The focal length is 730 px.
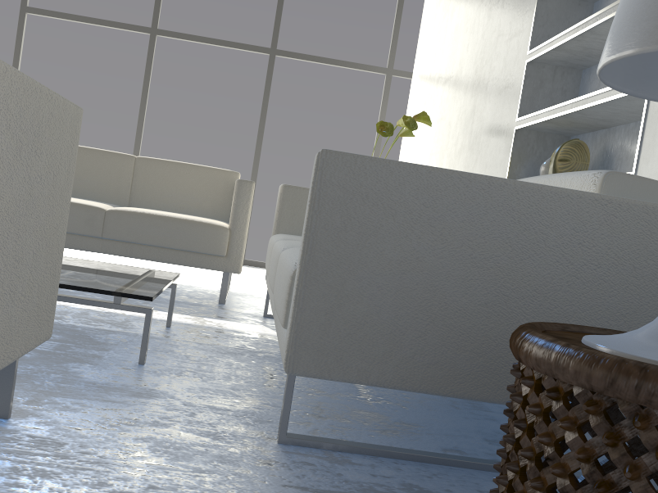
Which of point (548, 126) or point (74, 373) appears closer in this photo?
point (74, 373)

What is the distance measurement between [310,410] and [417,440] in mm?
266

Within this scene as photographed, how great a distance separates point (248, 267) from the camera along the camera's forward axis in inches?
229

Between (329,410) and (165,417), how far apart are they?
1.45ft

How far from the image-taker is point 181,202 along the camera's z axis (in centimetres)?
391

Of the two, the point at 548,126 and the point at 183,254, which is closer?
the point at 548,126

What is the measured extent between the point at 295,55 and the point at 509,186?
471 cm

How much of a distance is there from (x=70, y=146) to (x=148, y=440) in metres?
0.56

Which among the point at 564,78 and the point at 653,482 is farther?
the point at 564,78

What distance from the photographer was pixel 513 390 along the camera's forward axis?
3.39 ft

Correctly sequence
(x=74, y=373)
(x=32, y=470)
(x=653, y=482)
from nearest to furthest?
1. (x=32, y=470)
2. (x=653, y=482)
3. (x=74, y=373)

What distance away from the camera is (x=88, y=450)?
124cm

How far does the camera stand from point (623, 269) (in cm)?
145

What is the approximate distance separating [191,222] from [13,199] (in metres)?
2.33

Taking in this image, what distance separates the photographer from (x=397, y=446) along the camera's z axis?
1.57 metres

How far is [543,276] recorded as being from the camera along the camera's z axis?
4.71 feet

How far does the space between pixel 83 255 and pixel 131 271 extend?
2.38m

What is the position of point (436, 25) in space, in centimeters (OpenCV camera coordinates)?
(65, -134, 445)

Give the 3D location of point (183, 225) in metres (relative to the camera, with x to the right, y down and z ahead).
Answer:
(-0.67, -0.10, 3.32)

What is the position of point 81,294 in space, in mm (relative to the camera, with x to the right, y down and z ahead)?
(-1031, 200, 2983)

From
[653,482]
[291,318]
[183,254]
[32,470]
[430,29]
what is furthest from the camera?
[430,29]

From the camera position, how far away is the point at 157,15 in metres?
5.74

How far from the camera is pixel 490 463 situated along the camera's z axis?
1503 millimetres
